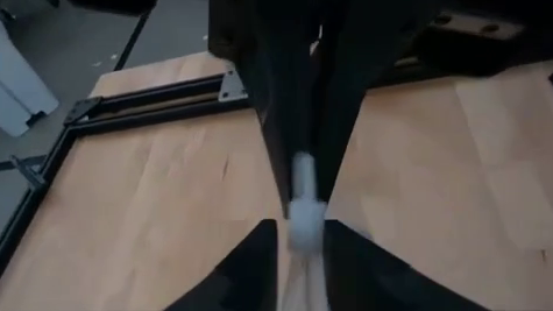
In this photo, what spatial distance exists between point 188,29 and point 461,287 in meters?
2.454

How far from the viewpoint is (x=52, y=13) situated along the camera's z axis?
3355mm

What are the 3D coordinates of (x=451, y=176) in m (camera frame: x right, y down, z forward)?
(0.185, 0.023, 0.403)

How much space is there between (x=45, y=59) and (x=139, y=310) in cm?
297.2

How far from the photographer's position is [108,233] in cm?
47.9

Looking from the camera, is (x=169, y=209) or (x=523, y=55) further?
(x=169, y=209)

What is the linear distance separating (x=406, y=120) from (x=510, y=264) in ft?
0.663

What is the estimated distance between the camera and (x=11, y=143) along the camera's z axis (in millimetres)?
2155

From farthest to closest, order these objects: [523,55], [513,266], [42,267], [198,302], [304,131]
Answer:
[42,267]
[513,266]
[523,55]
[304,131]
[198,302]

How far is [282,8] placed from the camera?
0.116 m

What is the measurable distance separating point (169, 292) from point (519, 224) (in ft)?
1.170

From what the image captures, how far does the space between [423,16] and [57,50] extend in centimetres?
327.6

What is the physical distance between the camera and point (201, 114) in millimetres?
579

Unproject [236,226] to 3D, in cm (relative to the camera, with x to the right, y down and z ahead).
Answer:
(-4.6, 8.2, 43.3)

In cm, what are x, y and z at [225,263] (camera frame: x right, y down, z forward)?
(-1.0, 2.2, 7.5)

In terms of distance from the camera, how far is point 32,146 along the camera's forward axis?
208.3 cm

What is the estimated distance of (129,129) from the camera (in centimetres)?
61.2

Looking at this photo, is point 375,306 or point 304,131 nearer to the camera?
point 375,306

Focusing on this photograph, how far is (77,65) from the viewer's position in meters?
2.578

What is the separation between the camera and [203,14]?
8.378ft

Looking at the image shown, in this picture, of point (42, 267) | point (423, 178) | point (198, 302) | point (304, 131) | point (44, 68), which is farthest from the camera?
point (44, 68)

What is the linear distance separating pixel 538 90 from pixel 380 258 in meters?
0.476

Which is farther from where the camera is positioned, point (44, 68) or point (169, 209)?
point (44, 68)
